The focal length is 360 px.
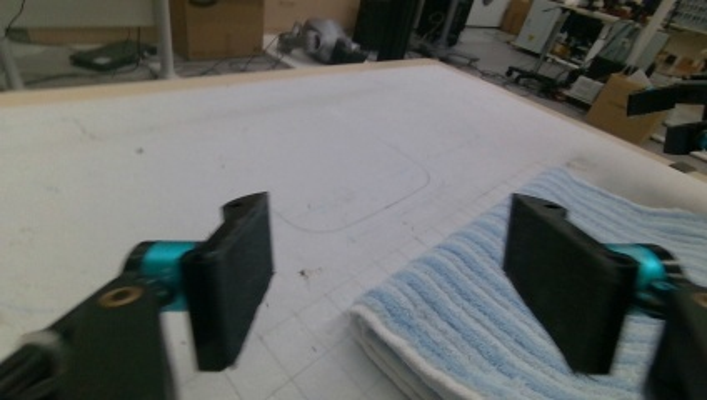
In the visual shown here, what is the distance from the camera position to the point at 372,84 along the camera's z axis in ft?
1.56

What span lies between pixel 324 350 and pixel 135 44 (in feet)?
7.67

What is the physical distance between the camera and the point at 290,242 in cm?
21.2

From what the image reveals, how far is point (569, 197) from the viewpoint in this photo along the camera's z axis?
0.33m

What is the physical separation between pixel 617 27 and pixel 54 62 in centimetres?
407.7

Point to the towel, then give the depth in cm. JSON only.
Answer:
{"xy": [501, 332], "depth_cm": 19.0}

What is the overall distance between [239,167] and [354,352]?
0.521 feet

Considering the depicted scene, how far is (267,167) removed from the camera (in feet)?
0.89

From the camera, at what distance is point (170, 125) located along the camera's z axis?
0.950 feet

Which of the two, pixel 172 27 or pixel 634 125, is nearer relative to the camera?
pixel 172 27

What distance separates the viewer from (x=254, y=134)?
307 millimetres

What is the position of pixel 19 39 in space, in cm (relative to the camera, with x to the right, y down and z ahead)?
(-170.7, -82.2, 184.0)

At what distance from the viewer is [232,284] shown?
7.3 centimetres

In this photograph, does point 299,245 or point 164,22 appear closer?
point 299,245

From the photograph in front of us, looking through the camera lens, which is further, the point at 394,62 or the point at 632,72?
the point at 632,72

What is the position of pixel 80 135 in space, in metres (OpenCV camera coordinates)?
(-0.194, -0.046, 0.255)

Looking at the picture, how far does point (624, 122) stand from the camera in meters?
2.51

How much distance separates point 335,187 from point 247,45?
235.1cm
